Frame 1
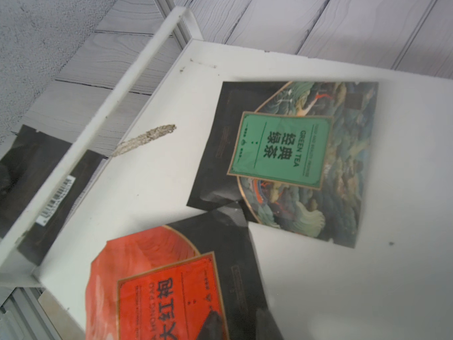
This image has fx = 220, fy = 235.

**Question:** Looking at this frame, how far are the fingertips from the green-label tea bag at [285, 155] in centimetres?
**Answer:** around 7.6 centimetres

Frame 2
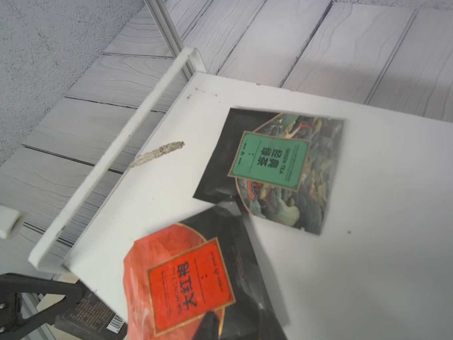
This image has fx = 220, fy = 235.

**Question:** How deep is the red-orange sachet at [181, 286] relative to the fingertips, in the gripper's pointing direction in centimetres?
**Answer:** around 3.4 centimetres

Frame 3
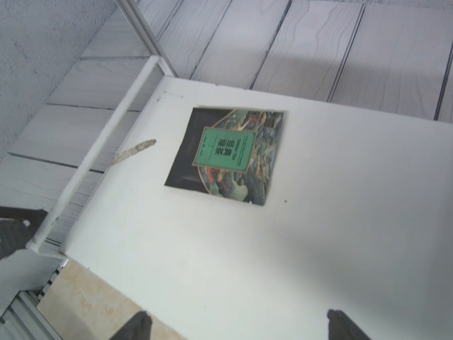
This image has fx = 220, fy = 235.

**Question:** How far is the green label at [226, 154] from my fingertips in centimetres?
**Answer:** around 12.1 centimetres

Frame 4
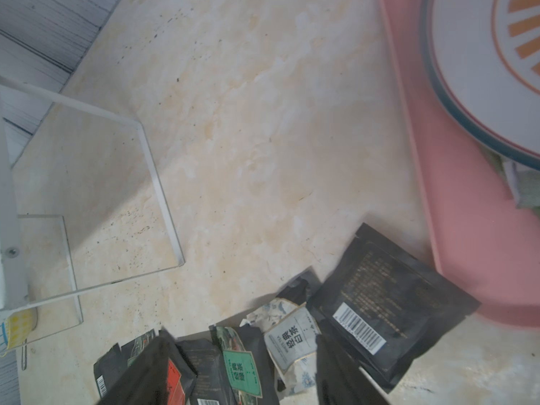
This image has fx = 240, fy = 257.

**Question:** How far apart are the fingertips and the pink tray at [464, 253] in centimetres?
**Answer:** around 15.2 centimetres

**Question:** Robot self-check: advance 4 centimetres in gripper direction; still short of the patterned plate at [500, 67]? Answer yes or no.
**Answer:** yes

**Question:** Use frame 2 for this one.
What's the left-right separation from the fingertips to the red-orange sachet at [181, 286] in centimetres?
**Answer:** 3.7 centimetres to the left

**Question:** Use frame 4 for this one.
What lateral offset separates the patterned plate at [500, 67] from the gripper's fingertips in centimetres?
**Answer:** 14.2 centimetres to the right

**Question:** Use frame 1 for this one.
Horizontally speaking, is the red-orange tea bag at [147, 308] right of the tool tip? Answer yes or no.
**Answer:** no

